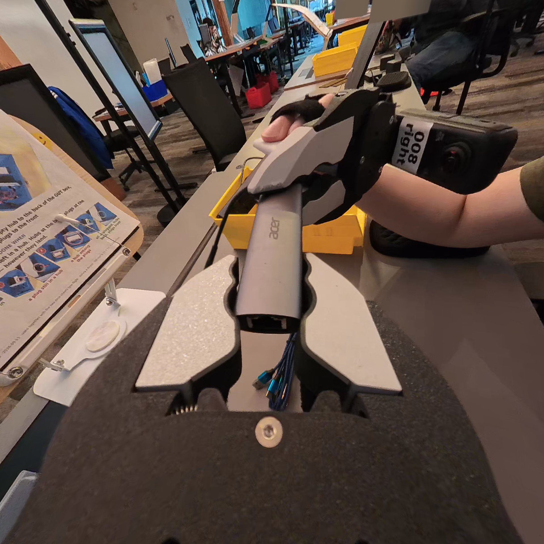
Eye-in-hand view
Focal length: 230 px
the tilted printed sheet located at (x=44, y=229) distance from viewpoint: 0.30 m
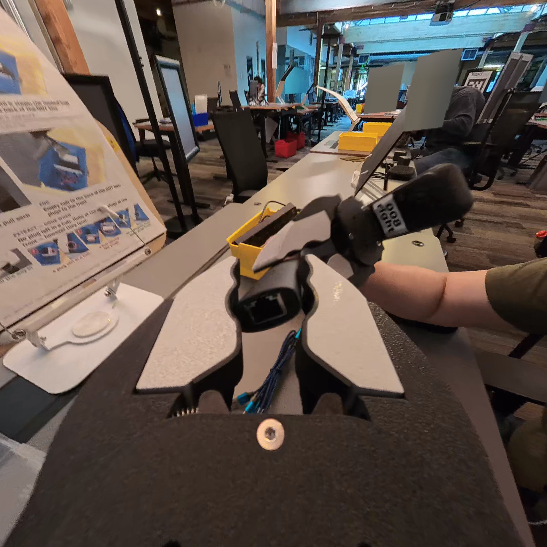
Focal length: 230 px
the yellow bin located at (x=248, y=249) distance from viewpoint: 0.50 m
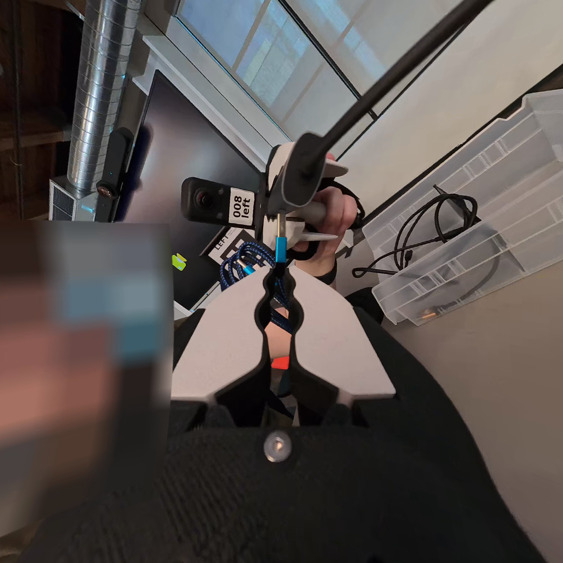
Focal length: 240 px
the surface at (x=348, y=320) distance from viewpoint: 0.09 m
